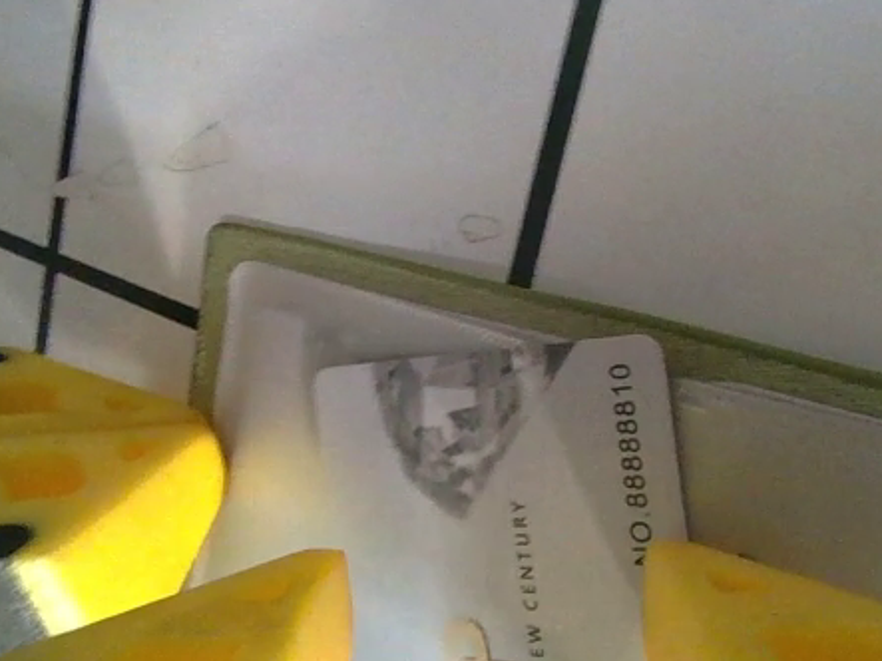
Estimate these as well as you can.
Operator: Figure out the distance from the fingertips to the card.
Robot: about 0.016 m
